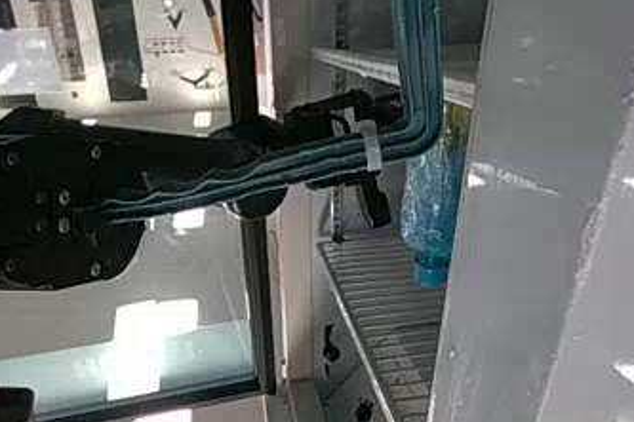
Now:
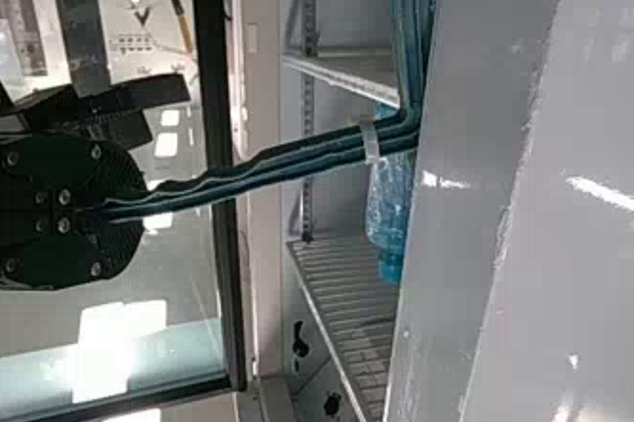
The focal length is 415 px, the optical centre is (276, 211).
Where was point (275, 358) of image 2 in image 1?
[305, 361]
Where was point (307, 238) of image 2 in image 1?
[338, 239]
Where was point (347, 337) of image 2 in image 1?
[379, 344]
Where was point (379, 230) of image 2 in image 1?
[415, 231]
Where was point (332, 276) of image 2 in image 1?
[364, 279]
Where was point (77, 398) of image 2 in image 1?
[111, 396]
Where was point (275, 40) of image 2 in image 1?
[304, 35]
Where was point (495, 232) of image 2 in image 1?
[575, 238]
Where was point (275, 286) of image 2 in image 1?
[305, 287]
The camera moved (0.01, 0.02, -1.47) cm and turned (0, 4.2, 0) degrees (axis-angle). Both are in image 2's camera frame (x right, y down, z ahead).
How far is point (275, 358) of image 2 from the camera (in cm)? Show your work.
Same point in image 1: (305, 361)
Lens distortion: small
With the camera's turn undone = (305, 361) rotated by (0, -4.2, 0) degrees = (275, 361)
Disparity in y = 361 - 358 = 3 px, too small to triangulate
Depth ≈ 77.1 cm
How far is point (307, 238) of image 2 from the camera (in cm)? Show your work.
Same point in image 1: (338, 239)
Lens distortion: small
With the camera's turn undone = (338, 239) rotated by (0, -4.2, 0) degrees = (307, 239)
Disparity in y = 239 - 238 = 1 px, too small to triangulate
Depth ≈ 68.6 cm
